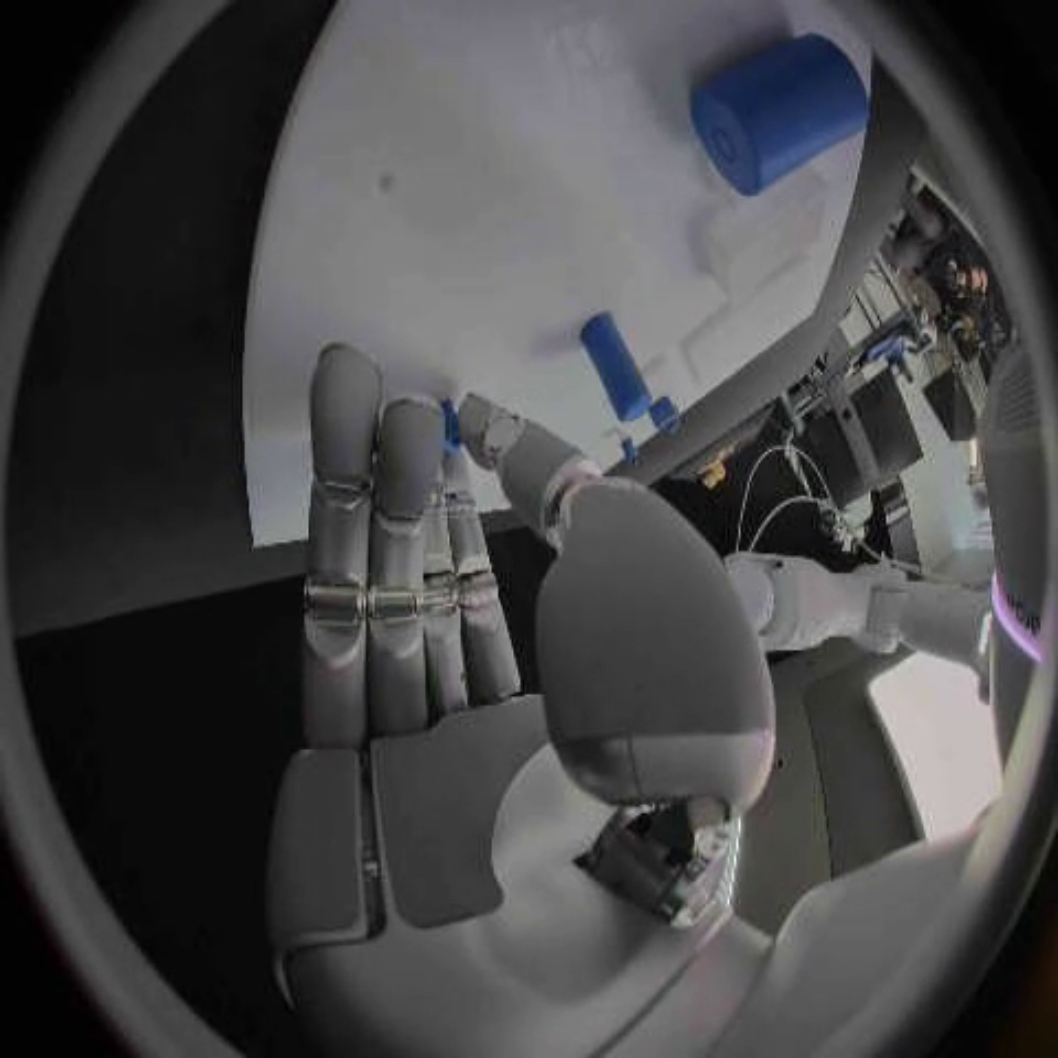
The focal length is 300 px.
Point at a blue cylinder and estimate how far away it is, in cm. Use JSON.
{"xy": [600, 336], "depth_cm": 11.1}
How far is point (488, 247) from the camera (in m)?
0.074
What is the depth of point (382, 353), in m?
0.088
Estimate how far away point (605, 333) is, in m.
0.110
